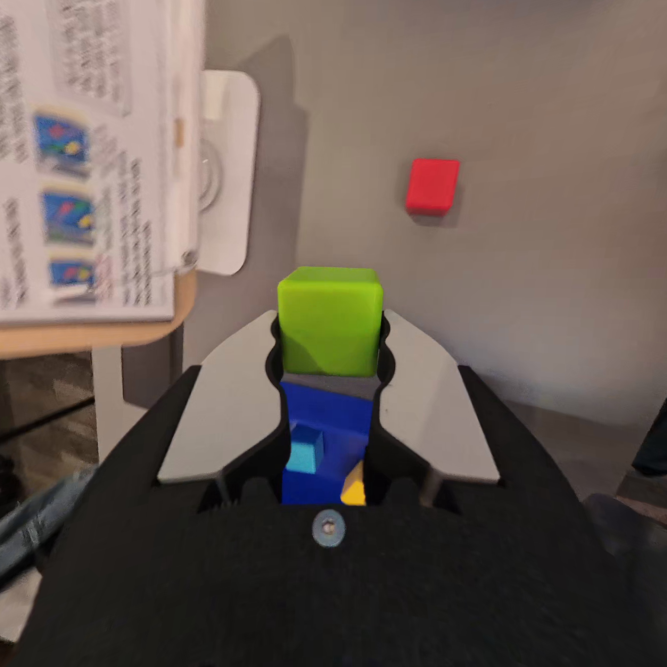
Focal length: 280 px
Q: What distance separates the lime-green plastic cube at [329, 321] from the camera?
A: In this image, the depth of the lime-green plastic cube at [329, 321] is roughly 0.109 m.
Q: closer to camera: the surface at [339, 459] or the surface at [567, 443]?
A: For the surface at [339, 459] versus the surface at [567, 443], closer to the camera is the surface at [567, 443].
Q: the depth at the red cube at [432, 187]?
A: From the viewpoint of this photo, the red cube at [432, 187] is 0.259 m away.
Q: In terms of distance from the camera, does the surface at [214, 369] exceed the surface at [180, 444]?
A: Yep
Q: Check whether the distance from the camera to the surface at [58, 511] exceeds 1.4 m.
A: Nope
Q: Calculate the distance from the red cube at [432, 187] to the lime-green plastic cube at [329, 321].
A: From the red cube at [432, 187] to the lime-green plastic cube at [329, 321] it is 0.219 m.
